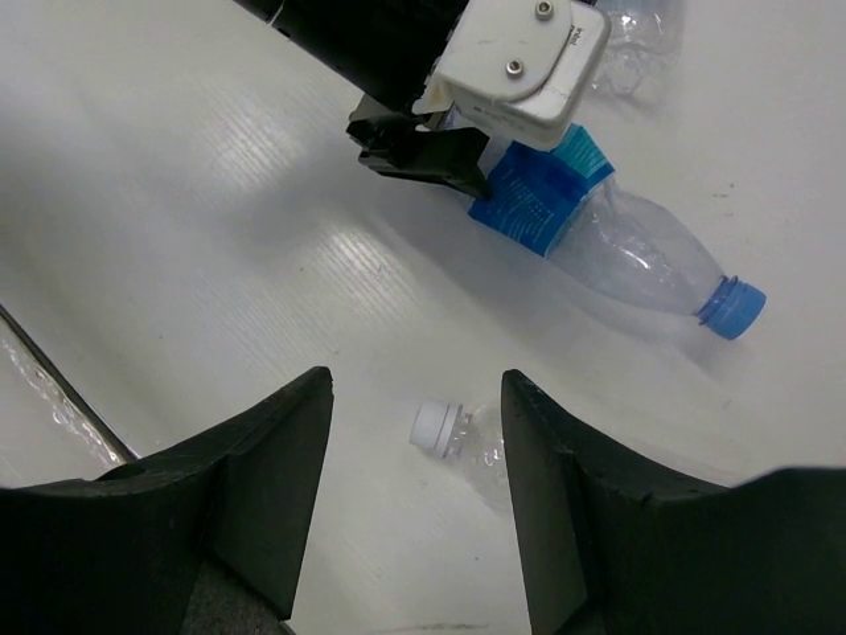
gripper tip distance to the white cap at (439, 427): 14.4 cm
